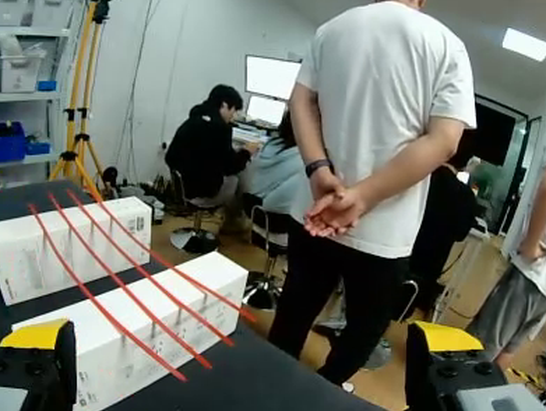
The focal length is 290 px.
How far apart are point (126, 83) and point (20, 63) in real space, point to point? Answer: 125.1 centimetres.
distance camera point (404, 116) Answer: 60.4 centimetres.
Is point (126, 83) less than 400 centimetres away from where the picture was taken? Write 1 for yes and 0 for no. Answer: 1
